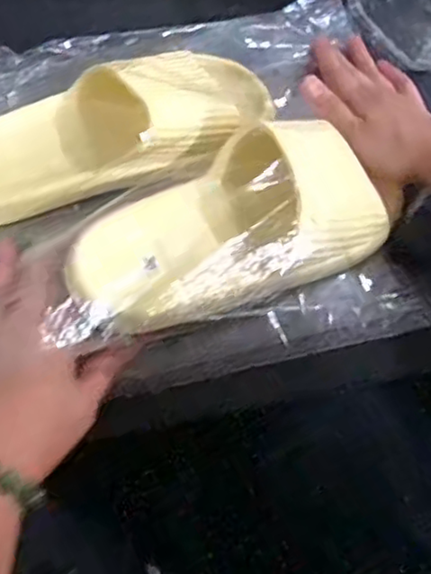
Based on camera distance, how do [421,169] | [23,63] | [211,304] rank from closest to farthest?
1. [211,304]
2. [421,169]
3. [23,63]

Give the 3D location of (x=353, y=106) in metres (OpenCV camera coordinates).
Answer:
(0.101, -0.133, 0.469)

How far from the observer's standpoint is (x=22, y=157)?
45.9 centimetres

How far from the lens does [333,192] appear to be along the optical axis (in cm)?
42.2

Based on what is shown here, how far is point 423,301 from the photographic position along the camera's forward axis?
44.9 centimetres

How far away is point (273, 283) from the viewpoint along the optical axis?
1.338 feet

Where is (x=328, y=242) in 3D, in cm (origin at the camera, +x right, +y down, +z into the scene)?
(7.2, -2.9, 41.3)

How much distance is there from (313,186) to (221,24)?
8.29 inches

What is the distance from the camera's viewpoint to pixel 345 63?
51.9 cm

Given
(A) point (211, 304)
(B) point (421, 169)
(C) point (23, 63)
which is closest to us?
(A) point (211, 304)

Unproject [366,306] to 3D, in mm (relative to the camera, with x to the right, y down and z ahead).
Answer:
(103, 13, 450)

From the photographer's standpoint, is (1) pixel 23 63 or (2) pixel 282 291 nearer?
(2) pixel 282 291

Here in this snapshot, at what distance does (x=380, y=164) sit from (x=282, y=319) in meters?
0.13

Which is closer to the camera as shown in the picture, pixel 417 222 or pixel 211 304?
pixel 211 304

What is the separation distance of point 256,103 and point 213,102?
0.04 meters

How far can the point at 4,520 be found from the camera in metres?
0.34

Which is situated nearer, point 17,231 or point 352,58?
point 17,231

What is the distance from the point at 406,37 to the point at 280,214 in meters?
0.28

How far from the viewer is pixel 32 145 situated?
0.46 meters

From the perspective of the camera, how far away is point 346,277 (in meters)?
0.45

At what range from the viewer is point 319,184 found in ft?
1.36

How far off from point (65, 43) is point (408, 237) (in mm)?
313

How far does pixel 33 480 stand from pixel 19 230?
0.18 m
